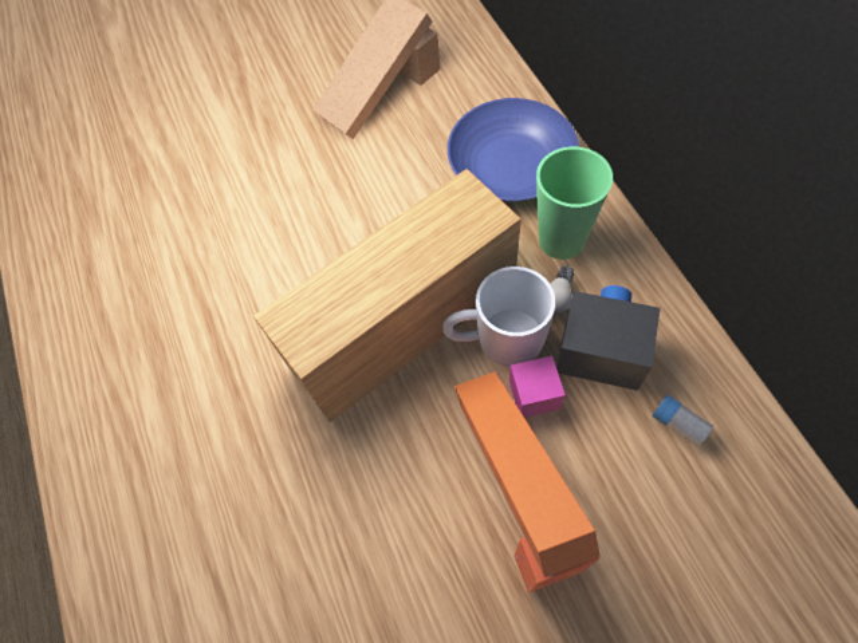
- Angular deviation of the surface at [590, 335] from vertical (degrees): 90°
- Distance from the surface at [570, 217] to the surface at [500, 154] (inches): 7 inches
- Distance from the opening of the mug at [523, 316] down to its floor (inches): 3 inches
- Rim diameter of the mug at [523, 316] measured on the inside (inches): 3 inches
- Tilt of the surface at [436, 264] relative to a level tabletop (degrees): 0°
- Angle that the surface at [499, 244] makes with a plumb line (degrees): 1°
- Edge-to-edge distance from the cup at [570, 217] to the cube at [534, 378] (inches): 5 inches
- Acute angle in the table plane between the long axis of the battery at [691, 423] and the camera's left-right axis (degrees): 40°
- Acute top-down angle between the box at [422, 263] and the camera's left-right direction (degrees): 38°
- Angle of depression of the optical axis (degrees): 64°
